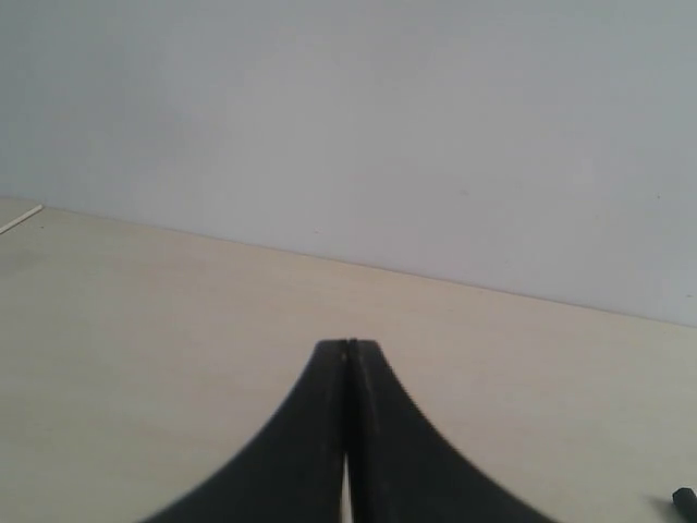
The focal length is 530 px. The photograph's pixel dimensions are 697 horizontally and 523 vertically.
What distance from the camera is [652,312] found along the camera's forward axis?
0.688 m

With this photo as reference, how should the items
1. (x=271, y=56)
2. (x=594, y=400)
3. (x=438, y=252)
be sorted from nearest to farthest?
(x=594, y=400)
(x=271, y=56)
(x=438, y=252)

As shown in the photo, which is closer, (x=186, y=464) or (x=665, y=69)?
(x=186, y=464)

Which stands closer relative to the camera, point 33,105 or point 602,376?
point 602,376

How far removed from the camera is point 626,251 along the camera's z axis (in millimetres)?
655

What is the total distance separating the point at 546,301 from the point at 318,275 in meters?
0.297

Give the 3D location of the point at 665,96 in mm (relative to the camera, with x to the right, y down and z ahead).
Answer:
(340, -150, 576)

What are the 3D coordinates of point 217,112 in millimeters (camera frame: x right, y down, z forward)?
(-150, -144, 624)

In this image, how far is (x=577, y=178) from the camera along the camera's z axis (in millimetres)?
621

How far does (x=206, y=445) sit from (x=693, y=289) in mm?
606

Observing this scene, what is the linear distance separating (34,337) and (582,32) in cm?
59.7

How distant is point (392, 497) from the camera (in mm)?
63

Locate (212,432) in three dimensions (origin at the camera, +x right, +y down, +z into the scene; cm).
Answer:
(-9.8, 14.3, 39.7)

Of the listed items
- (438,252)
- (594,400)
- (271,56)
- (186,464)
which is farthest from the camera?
(438,252)

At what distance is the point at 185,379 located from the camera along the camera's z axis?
17.51 inches

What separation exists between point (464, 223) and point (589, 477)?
0.316 meters

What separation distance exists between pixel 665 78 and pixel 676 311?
11.64 inches

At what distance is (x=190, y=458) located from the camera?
0.373m

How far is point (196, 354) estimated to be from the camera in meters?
0.477

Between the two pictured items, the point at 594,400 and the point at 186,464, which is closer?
the point at 186,464

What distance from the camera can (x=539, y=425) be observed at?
1.534 feet

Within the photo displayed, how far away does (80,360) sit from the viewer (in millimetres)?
446

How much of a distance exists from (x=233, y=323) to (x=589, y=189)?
0.428m
